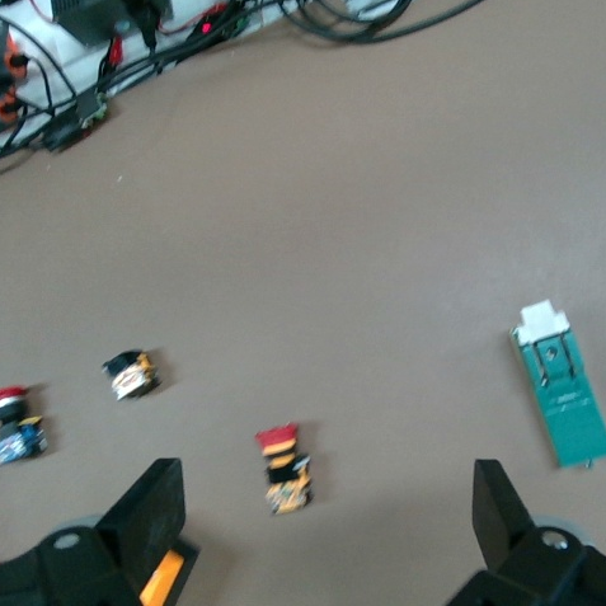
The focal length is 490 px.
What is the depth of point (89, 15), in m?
0.542
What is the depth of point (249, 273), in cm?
50.7
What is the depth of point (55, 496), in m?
0.526
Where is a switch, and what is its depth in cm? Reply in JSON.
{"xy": [565, 384], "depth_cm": 39.3}
